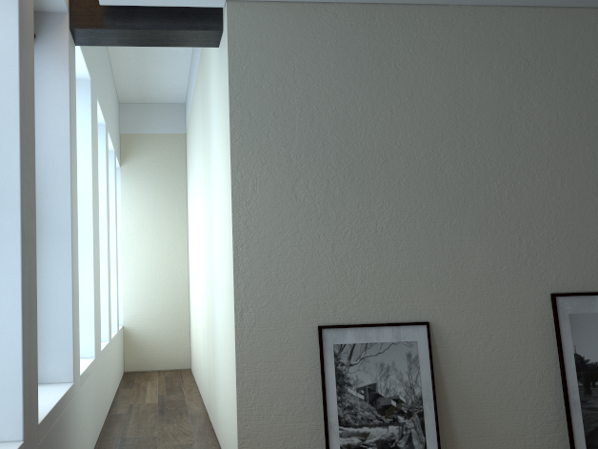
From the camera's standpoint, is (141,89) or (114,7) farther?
(141,89)

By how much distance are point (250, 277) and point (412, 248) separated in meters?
1.03

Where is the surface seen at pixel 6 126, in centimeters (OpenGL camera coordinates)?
(-115, 39, -331)

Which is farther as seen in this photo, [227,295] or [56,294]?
[227,295]

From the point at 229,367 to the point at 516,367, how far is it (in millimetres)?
1843

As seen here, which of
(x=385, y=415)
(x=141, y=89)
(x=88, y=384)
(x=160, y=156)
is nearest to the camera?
(x=385, y=415)

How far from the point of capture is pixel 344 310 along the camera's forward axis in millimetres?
5189

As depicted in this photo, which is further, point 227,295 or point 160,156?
point 160,156

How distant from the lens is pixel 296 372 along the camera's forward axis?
511 centimetres

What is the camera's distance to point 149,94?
12.0 metres

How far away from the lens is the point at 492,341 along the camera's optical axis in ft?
17.5

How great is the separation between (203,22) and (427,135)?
1614 millimetres

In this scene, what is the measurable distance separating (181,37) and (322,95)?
3.55 ft

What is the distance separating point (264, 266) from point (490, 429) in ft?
5.74

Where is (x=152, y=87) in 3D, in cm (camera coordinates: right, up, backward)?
(-200, 187, -1151)

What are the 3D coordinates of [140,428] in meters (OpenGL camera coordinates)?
(-1.40, -1.80, -7.41)

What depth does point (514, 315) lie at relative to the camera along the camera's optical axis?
17.6 feet

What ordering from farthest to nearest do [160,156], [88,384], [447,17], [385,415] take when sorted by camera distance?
[160,156] → [88,384] → [447,17] → [385,415]

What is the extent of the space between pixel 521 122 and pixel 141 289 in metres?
7.97

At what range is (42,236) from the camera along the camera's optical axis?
5.20 metres

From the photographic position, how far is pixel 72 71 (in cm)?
549

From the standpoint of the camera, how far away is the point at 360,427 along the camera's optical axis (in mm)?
5032

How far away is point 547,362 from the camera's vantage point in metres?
5.38
